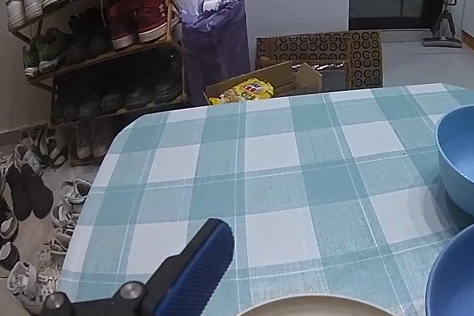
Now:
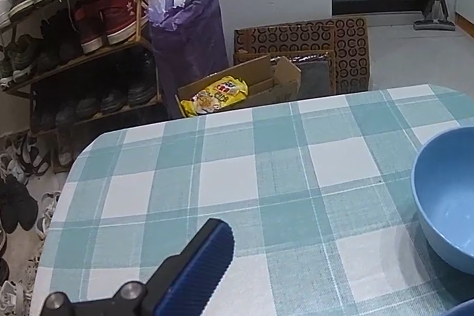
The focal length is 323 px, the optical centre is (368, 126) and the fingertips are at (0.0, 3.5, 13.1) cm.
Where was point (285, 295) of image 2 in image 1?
[327, 239]
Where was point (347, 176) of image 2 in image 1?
[376, 149]
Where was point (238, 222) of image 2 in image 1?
[281, 184]
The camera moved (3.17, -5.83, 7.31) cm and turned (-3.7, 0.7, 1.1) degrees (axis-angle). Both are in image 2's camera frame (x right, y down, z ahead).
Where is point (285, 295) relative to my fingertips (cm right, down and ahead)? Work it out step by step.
In image 1: (327, 239)
Lens distortion: too large to triangulate
Estimated depth: about 26.8 cm
Right of the camera: about -7.9 cm
Down from the camera: about 16.0 cm
From the fingertips = (right, down, depth) - fingertips = (-7.9, 16.0, 26.8) - (0.0, 3.5, 13.1) = (-7.9, 12.5, 13.7) cm
Would closing now pinch that exact spot? no
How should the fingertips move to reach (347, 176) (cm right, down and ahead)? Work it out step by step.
In image 1: (376, 149)
Lens distortion: small
With the camera's turn undone = (376, 149) rotated by (3.7, -0.7, -1.1) degrees = (372, 128)
Parallax in y = 128 - 176 = -48 px
Pixels from centre = 128 - 126 = 2 px
Depth = (focal length * move down - pixels from centre * move ahead) / parallax = (323 * (-5.83) - 2 * 7.31) / (-48) = (-1883.09 - 14.62) / (-48) = -1897.71 / (-48) = 39.5 cm
Right of the camera = (x - centre x) * depth / focal length = (347 - 368) * 39.5 / 323 = -2.6 cm
Down from the camera = (y - centre y) * depth / focal length = (176 - 126) * 39.5 / 323 = 6.1 cm
From the fingertips = (right, down, depth) - fingertips = (-2.6, 6.1, 39.5) - (0.0, 3.5, 13.1) = (-2.6, 2.6, 26.4) cm
Would closing now pinch that exact spot? no
